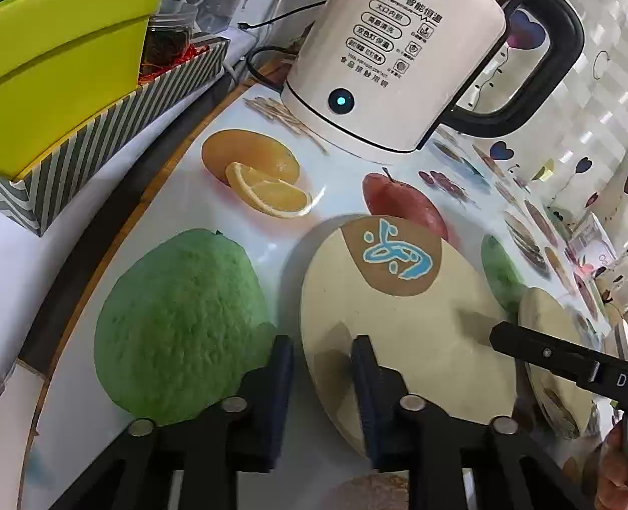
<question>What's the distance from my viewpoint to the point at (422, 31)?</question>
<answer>Approximately 0.161 meters</answer>
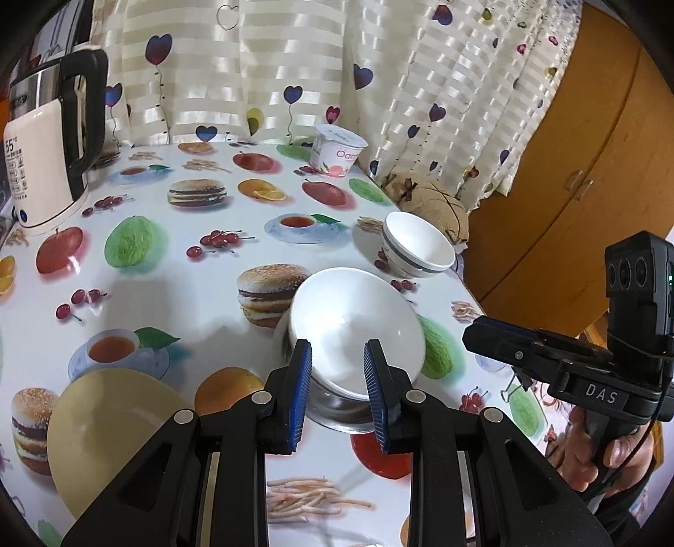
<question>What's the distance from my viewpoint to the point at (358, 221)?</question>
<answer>Approximately 0.422 meters</answer>
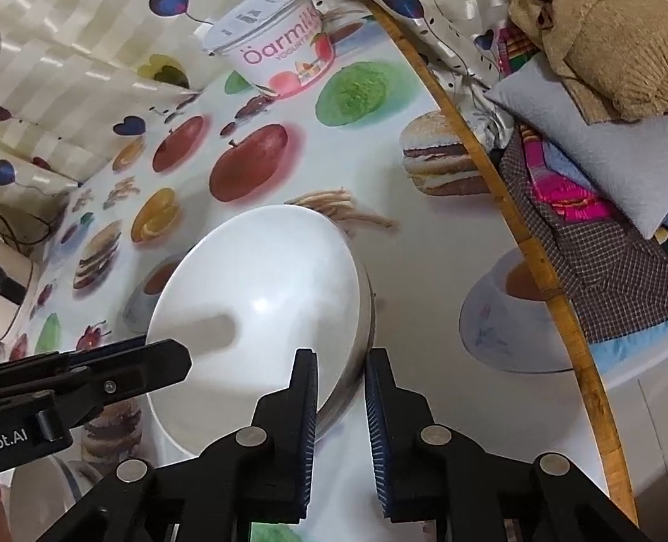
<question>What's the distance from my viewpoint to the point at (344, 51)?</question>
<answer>Approximately 0.343 meters</answer>
